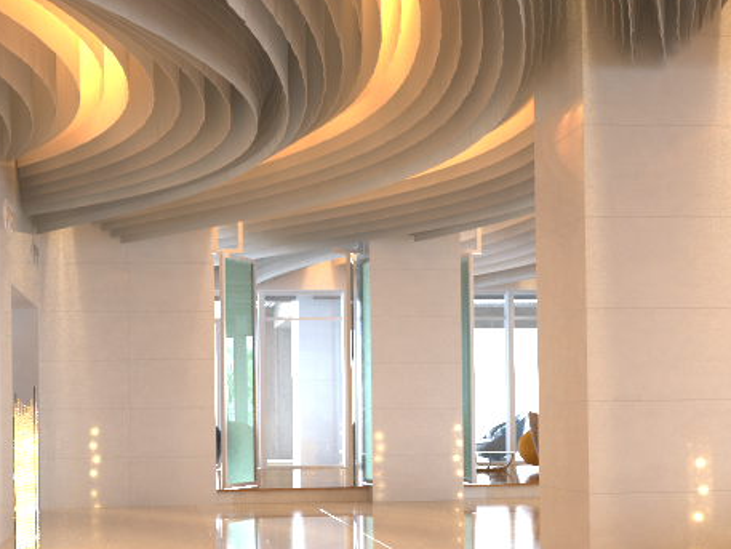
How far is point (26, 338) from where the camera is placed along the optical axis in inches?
714

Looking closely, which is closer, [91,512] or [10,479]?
[10,479]

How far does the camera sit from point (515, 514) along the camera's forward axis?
1627cm

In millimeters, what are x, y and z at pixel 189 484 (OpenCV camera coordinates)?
(-2361, 2807, 18834)

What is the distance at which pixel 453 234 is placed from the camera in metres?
19.4

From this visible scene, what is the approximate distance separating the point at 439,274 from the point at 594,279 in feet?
31.8

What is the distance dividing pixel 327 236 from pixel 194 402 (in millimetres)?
2888

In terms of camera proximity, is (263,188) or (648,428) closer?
(648,428)

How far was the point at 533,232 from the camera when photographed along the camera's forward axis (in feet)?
67.9

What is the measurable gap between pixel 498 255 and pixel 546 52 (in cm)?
1252

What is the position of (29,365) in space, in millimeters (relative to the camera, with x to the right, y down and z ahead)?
(-4306, 1169, 18099)

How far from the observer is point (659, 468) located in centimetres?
960

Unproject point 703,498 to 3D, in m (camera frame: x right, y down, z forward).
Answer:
(2.31, 1.53, 9.63)

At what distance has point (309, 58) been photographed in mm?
12378

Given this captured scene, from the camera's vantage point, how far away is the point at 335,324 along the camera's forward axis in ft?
87.9

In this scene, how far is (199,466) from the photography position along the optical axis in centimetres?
1887

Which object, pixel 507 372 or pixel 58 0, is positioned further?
pixel 507 372

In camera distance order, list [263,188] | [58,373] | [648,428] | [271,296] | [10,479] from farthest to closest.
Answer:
[271,296] → [58,373] → [263,188] → [10,479] → [648,428]

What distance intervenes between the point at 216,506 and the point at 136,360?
2238 millimetres

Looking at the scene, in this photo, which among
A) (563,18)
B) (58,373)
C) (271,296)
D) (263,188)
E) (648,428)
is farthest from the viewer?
(271,296)

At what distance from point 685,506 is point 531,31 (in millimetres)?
3370

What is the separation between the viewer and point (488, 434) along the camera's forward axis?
27.0 m

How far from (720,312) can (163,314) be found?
10.6 meters
